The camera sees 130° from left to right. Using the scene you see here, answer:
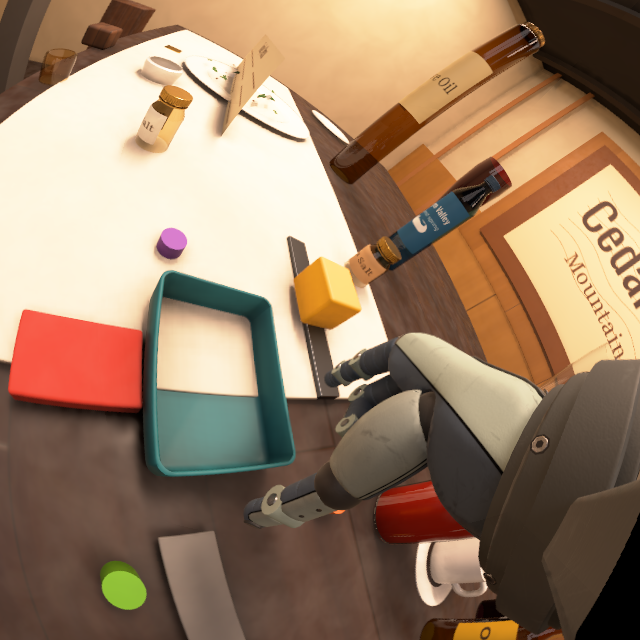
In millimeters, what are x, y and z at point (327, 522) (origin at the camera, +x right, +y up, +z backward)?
(7, -186, -213)

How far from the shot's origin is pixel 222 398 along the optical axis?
0.674 feet

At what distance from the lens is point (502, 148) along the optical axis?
6.060 ft

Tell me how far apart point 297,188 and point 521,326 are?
5.872 feet

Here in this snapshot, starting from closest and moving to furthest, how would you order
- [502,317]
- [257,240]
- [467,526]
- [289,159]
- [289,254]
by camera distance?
[467,526]
[257,240]
[289,254]
[289,159]
[502,317]

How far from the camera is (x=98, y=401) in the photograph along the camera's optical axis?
12.7 cm

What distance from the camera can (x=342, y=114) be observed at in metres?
2.054

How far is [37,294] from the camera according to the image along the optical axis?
0.405 ft

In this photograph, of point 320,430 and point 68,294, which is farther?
point 320,430

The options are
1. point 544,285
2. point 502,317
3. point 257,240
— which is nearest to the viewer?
point 257,240

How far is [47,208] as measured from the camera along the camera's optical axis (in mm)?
143

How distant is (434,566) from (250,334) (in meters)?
0.386

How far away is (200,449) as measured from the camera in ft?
0.565

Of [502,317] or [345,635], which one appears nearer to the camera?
[345,635]

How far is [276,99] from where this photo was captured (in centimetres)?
73.5

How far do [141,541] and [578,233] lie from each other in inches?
91.89

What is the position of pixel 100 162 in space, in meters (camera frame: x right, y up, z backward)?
(-0.228, 0.164, -0.198)

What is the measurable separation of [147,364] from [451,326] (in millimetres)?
858

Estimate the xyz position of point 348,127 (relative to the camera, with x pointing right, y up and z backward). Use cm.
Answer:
(26.3, 177.8, -218.4)

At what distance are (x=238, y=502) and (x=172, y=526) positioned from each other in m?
0.055

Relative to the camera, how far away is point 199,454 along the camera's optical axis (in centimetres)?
17.0

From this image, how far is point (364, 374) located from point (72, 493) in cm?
19.3

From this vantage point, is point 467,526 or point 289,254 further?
point 289,254
